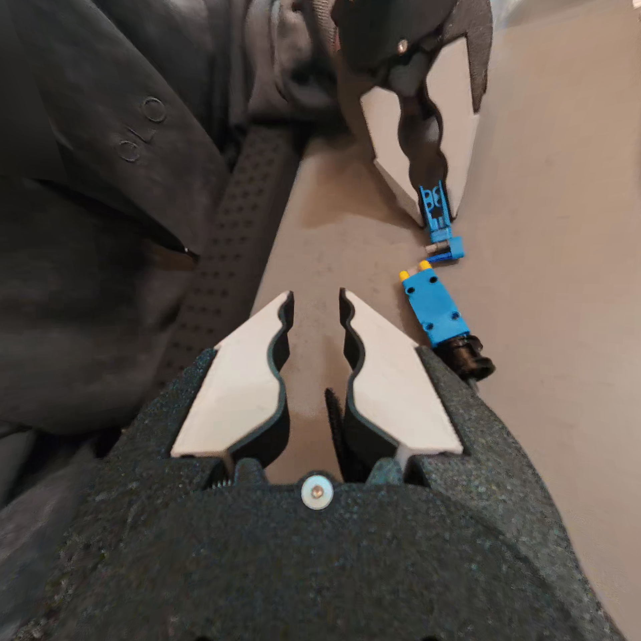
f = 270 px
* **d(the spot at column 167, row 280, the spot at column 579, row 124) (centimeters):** 41.4
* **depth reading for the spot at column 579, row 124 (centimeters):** 19.2
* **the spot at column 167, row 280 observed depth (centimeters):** 33.8
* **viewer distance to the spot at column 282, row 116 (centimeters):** 32.1
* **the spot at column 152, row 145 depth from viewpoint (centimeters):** 30.1
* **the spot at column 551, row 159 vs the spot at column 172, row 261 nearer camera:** spot at column 551, row 159
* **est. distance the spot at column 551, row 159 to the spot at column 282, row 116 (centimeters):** 27.8
